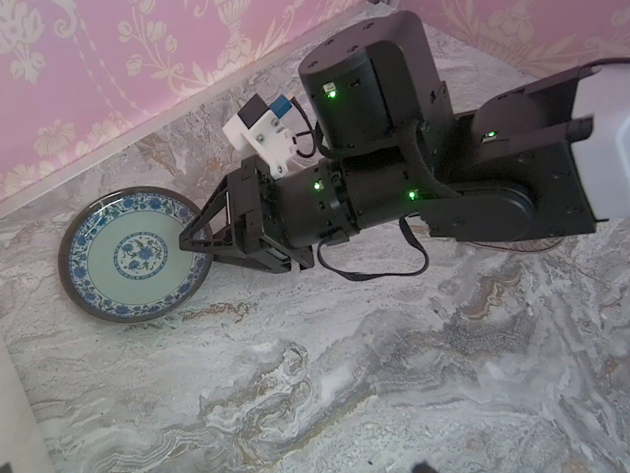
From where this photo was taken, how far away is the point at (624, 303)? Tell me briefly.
Looks like 0.45 m.
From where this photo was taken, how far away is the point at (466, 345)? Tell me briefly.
Looks like 0.39 m.
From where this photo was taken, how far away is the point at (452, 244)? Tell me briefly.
Looks like 0.46 m.
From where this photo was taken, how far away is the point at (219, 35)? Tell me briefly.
Looks like 0.53 m.
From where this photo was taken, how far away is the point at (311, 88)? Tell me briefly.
Looks like 0.25 m.
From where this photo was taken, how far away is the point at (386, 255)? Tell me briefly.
Looks like 0.43 m.
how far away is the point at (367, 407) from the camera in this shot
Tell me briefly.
0.34 m or so.
